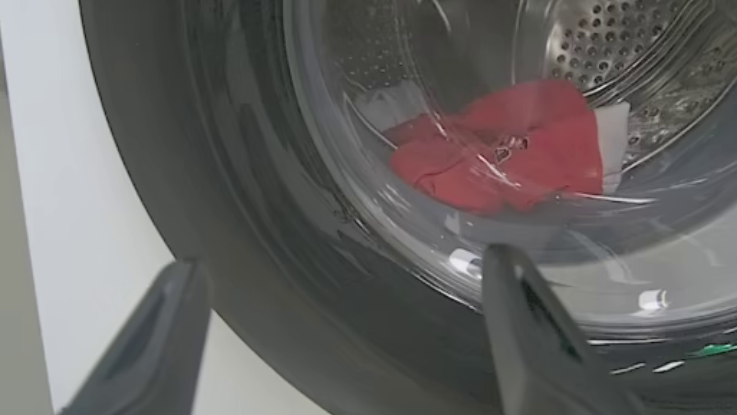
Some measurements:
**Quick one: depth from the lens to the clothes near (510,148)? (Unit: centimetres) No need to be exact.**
42 cm

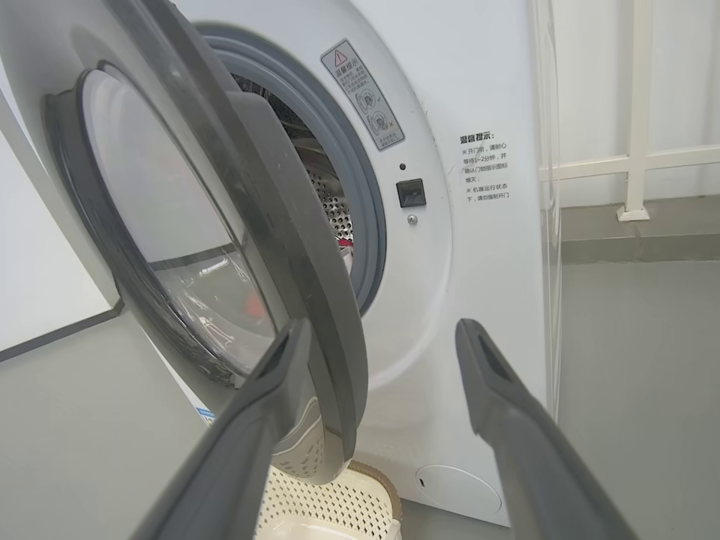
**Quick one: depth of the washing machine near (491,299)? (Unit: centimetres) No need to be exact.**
28 cm

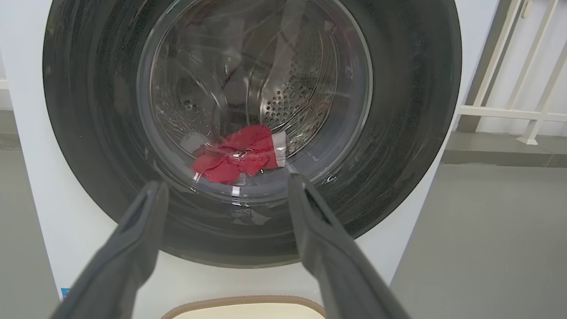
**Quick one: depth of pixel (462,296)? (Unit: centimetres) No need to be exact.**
75 cm

